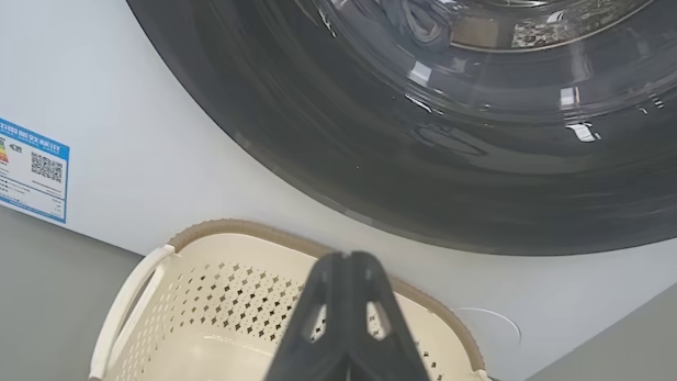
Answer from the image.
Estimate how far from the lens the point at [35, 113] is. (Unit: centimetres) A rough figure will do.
It's about 40 cm away.
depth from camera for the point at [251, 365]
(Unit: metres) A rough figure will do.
Estimated at 0.51 m.
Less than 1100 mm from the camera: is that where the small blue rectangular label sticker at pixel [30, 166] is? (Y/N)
Y
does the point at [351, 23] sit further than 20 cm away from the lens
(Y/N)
Y
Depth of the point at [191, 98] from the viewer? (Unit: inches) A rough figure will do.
The camera is 15 in from the point at [191, 98].
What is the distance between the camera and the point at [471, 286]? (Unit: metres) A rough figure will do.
I'd estimate 0.47 m.
